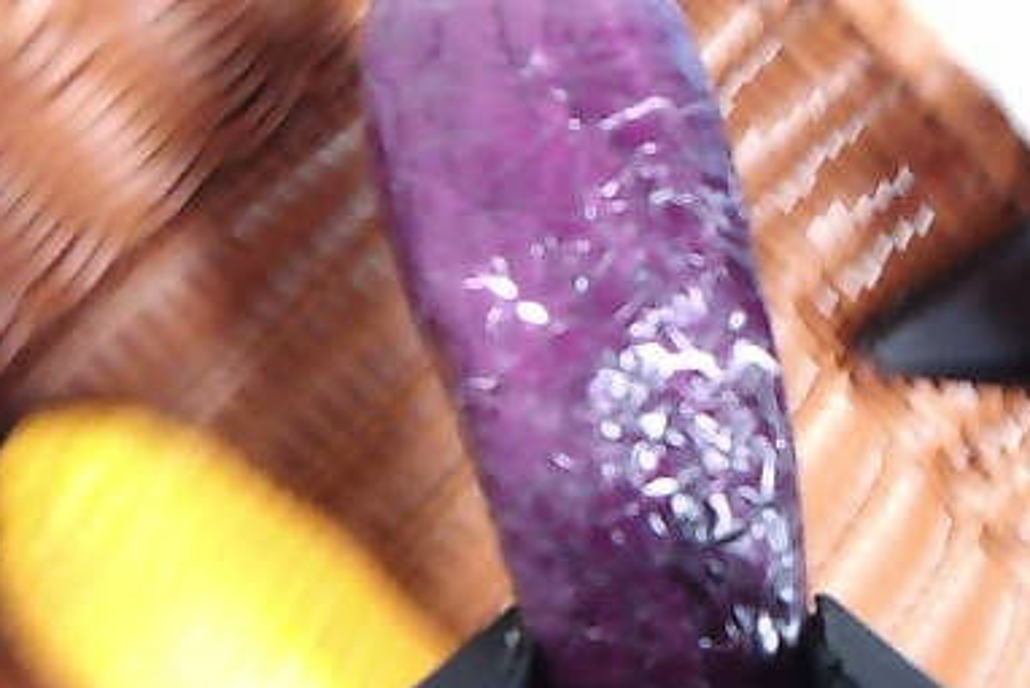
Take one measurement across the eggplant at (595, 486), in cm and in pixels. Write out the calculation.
Physical size: about 2.9 cm
Edges: (490, 513), (791, 438)
Size in pixels = sqrt((791 - 490)^2 + (513 - 438)^2) = 310 px
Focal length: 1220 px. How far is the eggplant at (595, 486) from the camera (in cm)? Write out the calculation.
Distance = focal length * physical size / size in pixels = 1220 * 2.9 / 310 = 11.4 cm
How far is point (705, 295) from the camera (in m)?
0.108
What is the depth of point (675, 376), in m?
0.107
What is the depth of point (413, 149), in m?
0.106
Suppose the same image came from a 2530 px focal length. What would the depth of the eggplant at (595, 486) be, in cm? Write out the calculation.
Distance = focal length * physical size / size in pixels = 2530 * 2.9 / 310 = 23.7 cm
